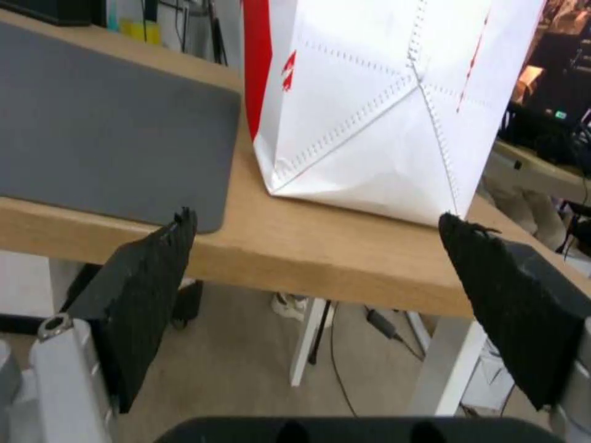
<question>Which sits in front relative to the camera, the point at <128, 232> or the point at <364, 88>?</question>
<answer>The point at <128, 232>.</answer>
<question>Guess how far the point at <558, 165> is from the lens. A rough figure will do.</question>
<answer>Approximately 41 inches.</answer>
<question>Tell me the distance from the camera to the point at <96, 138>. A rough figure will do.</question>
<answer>Approximately 10 inches.</answer>
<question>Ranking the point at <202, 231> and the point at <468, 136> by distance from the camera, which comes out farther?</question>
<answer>The point at <468, 136>.</answer>
